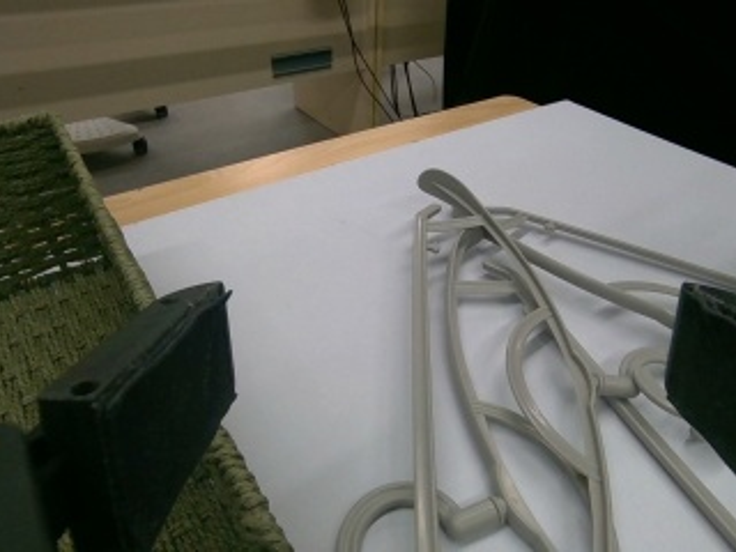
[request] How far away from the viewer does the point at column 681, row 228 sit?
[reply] 45.0 centimetres
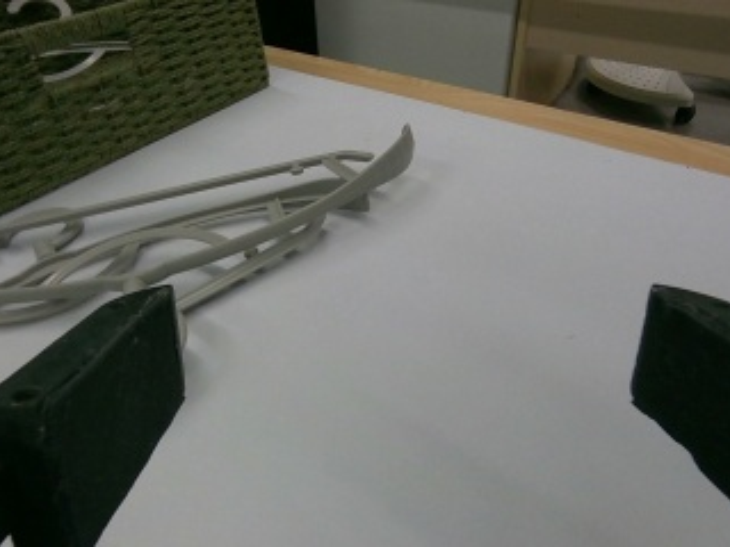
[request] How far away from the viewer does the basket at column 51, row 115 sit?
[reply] 39.9 centimetres
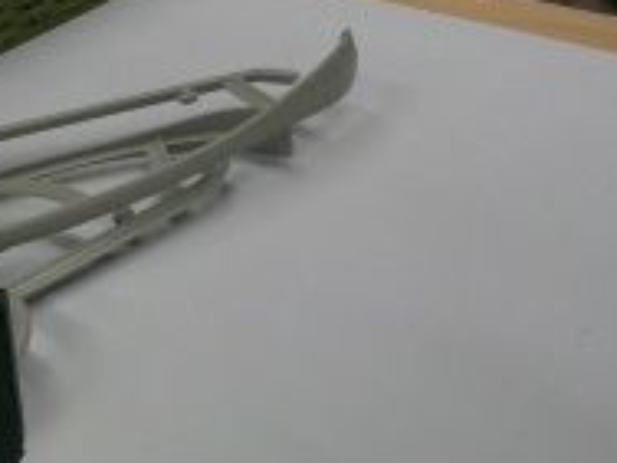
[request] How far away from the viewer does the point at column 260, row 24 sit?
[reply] 49.3 centimetres
